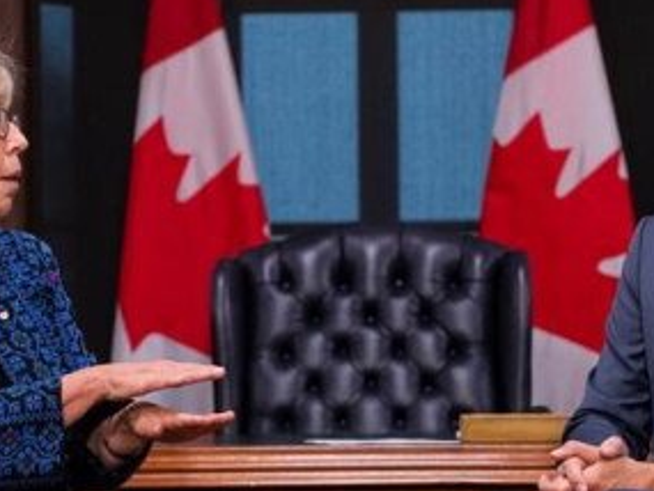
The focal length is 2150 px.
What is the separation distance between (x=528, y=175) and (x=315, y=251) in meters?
1.15

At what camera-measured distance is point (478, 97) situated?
6.37 metres

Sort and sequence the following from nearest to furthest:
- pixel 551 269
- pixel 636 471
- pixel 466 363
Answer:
pixel 636 471 → pixel 466 363 → pixel 551 269

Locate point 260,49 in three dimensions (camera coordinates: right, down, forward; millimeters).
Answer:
(-195, -575, 6370)

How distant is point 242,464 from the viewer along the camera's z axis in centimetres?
336

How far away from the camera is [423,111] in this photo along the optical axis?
6.38 meters

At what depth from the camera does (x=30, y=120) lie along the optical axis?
6.20m

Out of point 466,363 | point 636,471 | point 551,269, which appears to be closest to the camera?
point 636,471

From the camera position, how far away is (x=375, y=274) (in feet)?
16.2

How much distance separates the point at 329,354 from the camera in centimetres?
489

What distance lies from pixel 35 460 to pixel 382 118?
11.9 feet

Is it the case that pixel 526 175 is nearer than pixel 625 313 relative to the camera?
No

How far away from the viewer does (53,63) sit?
6.28 metres

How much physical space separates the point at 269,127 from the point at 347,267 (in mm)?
1496

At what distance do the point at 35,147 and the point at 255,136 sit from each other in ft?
2.12

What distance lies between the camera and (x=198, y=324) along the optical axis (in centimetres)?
584

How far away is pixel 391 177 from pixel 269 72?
1.55ft

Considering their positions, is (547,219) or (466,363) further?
(547,219)

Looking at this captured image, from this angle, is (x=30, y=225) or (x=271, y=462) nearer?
(x=271, y=462)

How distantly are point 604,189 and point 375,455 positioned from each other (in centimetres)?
263

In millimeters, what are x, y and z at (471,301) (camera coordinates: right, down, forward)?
(329, 128, 4888)

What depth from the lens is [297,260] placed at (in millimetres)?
4933

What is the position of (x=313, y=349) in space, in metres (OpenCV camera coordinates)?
(-0.03, 0.24, 4.88)
